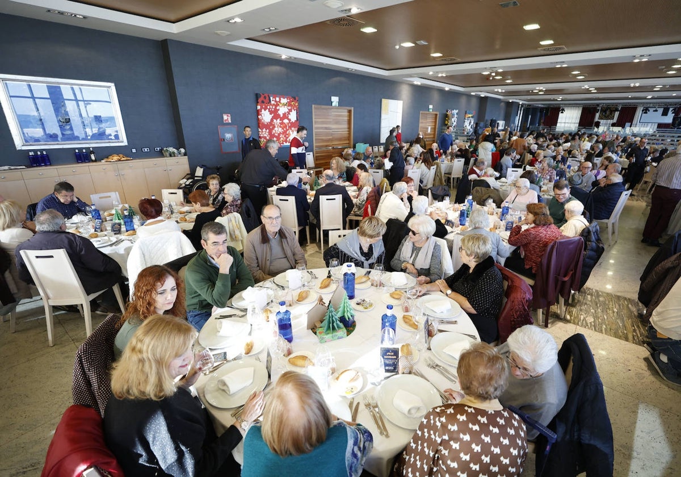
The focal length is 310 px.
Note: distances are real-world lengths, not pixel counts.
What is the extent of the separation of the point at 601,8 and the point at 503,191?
9.46 feet

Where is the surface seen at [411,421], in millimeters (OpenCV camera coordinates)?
(307, 792, 1357)

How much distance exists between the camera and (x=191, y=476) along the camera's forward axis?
1.24m

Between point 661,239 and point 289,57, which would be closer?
point 661,239

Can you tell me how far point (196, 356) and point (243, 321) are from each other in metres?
0.41

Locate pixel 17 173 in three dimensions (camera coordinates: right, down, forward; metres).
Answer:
(-5.08, -1.02, 4.92)

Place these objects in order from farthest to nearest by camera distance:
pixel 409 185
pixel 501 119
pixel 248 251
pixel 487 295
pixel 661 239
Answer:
pixel 501 119 > pixel 661 239 > pixel 409 185 > pixel 248 251 > pixel 487 295

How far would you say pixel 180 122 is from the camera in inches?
261

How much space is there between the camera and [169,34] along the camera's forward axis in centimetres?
572

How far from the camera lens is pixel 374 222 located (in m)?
2.77

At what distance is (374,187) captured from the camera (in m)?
5.11

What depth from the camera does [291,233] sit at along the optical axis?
10.5ft

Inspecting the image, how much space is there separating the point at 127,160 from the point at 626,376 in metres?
7.82

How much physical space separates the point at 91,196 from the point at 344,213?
3958mm

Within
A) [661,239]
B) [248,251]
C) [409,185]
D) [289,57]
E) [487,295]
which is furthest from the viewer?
[289,57]

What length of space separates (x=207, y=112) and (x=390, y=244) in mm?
5766

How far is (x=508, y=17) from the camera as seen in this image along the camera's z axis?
4930mm

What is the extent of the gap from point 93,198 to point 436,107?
14858 mm

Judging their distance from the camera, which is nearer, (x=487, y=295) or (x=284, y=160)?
(x=487, y=295)

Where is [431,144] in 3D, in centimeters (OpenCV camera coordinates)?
(464, -481, 1603)

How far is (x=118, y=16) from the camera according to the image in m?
4.99

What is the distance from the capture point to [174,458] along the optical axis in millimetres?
1215

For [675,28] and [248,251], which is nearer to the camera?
[248,251]
